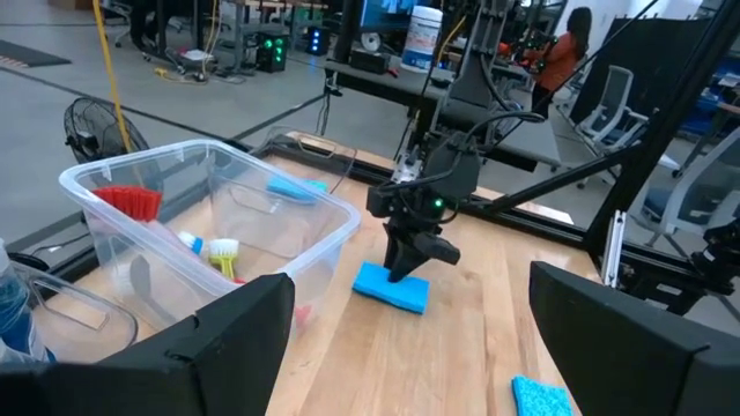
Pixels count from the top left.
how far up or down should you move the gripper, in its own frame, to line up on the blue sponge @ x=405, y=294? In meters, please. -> 0.226 m down
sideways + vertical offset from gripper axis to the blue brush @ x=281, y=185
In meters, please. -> 0.122 m to the left; 0.069 m down
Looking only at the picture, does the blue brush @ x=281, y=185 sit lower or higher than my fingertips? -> Higher
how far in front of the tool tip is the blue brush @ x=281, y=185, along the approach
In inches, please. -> Approx. 13.4 in
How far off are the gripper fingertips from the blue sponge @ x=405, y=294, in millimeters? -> Approx. 417 mm
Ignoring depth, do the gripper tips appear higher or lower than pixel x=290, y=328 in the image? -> Higher
